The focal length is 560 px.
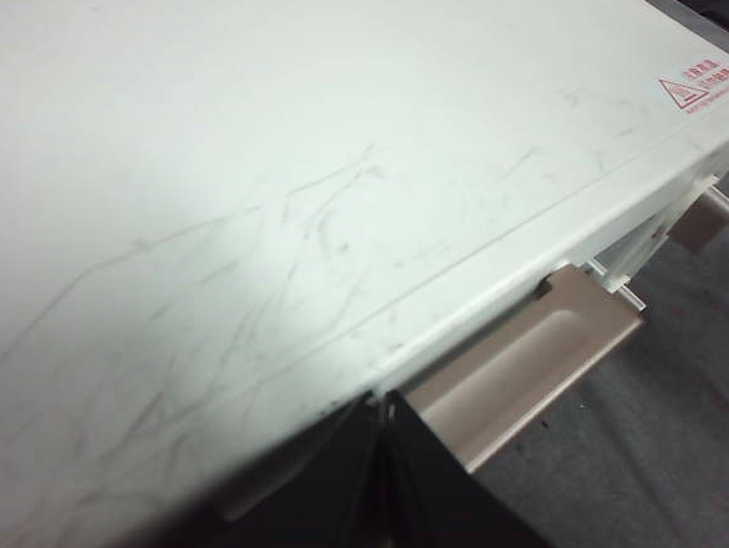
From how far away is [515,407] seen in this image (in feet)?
0.449

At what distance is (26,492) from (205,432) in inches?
1.21

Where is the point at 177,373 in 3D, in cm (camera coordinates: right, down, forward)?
(-3.8, 2.0, 11.6)

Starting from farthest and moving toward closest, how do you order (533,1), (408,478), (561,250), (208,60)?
1. (533,1)
2. (208,60)
3. (561,250)
4. (408,478)

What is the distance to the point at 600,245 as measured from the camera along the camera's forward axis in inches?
7.17

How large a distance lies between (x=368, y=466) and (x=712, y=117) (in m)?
0.192

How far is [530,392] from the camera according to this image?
140 mm

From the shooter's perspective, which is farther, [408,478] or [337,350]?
[337,350]

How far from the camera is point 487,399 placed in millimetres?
137

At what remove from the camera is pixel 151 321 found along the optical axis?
12.2cm

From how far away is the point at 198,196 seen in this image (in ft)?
0.476

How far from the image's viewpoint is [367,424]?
104mm

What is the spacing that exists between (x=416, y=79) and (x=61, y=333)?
133 mm

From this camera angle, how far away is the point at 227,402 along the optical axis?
114 millimetres

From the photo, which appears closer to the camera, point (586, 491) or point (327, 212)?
point (327, 212)

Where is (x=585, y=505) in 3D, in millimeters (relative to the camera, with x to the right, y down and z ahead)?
(128, 134, 325)

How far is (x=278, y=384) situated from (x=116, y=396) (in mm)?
31
